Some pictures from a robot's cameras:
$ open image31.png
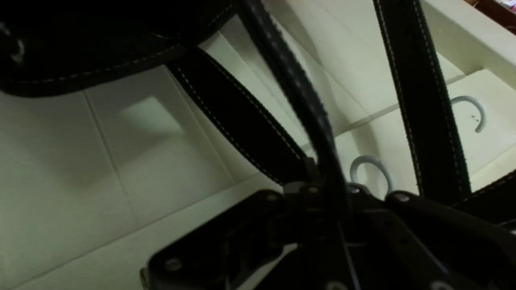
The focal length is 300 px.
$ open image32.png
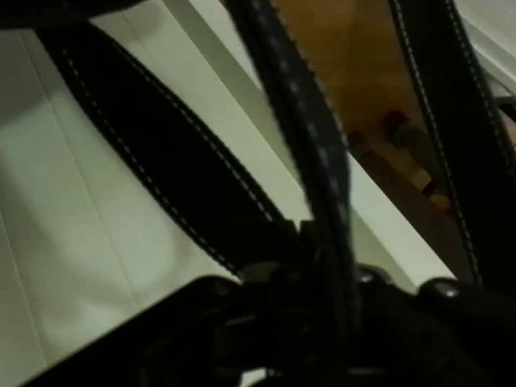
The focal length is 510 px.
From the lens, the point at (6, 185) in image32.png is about 45.9 centimeters away.
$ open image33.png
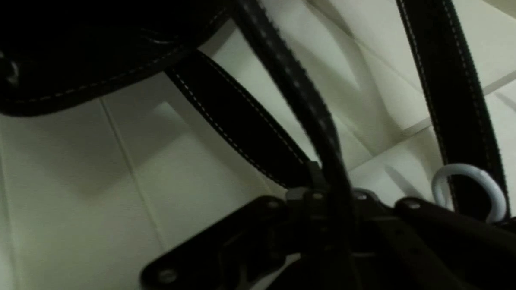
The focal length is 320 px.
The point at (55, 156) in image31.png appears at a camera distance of 24.8 centimeters.
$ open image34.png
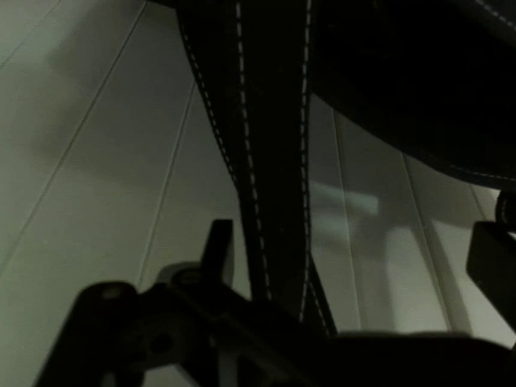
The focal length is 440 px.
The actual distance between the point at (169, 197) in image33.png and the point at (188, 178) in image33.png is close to 2.1 centimeters.
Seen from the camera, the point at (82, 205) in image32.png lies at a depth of 48.1 centimeters.
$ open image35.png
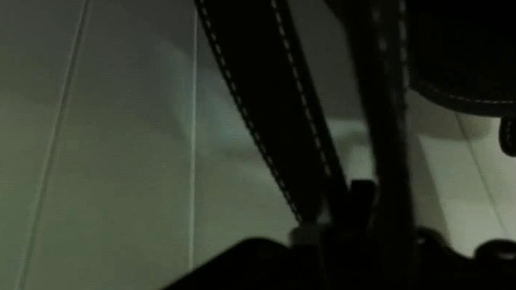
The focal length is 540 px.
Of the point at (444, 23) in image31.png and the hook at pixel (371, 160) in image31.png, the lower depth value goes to the hook at pixel (371, 160) in image31.png.
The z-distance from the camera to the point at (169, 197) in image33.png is 23.7 centimeters.
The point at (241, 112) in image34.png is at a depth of 14.7 centimeters.
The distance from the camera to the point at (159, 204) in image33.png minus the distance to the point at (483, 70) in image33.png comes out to -8.1 centimeters.
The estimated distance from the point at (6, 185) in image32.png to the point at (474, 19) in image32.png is 154.4 centimeters.
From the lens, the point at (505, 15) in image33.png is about 35.9 centimeters away.
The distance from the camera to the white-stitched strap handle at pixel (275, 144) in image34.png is 15.1 centimeters.
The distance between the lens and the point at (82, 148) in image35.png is 30.4 centimeters.
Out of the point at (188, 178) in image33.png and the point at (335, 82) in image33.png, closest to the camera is the point at (188, 178) in image33.png.
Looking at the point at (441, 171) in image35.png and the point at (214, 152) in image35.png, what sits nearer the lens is the point at (214, 152) in image35.png.
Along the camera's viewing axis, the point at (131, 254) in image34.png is 30.8 centimeters out.
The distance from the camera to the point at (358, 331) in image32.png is 11.1 centimeters.
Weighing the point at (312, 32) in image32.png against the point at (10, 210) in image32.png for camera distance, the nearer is the point at (10, 210) in image32.png.
